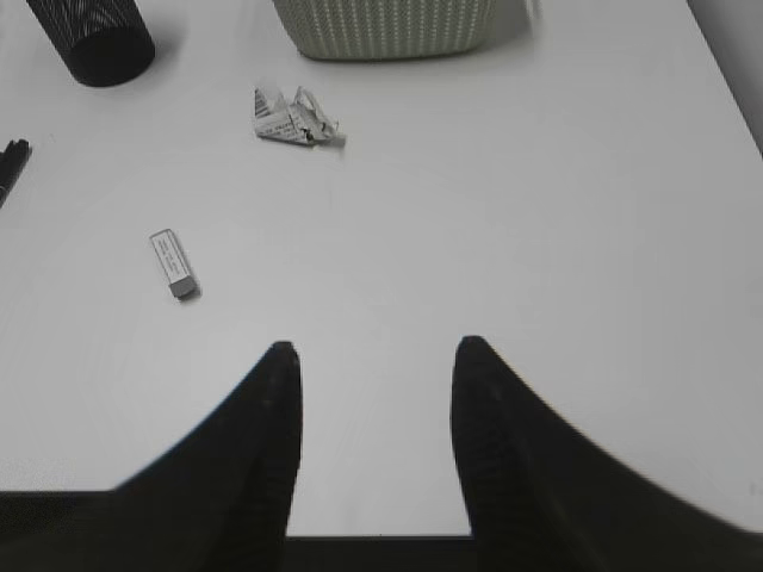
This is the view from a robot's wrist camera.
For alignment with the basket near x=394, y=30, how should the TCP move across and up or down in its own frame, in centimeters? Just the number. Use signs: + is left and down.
(-2.0, -5.0)
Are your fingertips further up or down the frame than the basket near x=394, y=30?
down
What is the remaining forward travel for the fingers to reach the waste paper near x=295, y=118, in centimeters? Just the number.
36.4
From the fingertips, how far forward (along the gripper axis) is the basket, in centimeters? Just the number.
39.2
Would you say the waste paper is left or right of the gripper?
left
